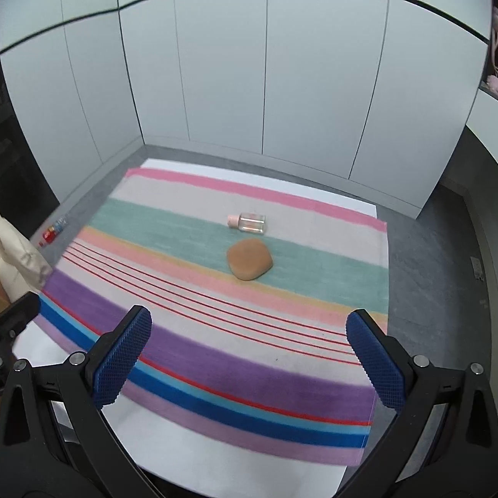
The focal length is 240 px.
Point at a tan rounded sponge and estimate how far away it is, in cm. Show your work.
Pixel: (249, 258)
Edges: (230, 268), (267, 249)
Apparent size = √((267 − 230)² + (268 − 249)²) = 42 px
Actual size ≈ 6.2 cm
Distance from the camera = focal length × actual size ÷ apparent size = 240 × 6.2 ÷ 42 = 35.4 cm
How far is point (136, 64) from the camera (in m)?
0.985
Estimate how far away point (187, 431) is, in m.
0.204
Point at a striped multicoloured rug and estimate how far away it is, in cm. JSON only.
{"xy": [251, 365], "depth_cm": 25.9}
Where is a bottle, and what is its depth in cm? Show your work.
Pixel: (253, 223)
Edges: (227, 219), (265, 225)
Apparent size = √((265 − 227)² + (225 − 219)²) = 38 px
Actual size ≈ 6.1 cm
Distance from the camera = focal length × actual size ÷ apparent size = 240 × 6.1 ÷ 38 = 38.5 cm
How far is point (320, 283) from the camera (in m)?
0.328
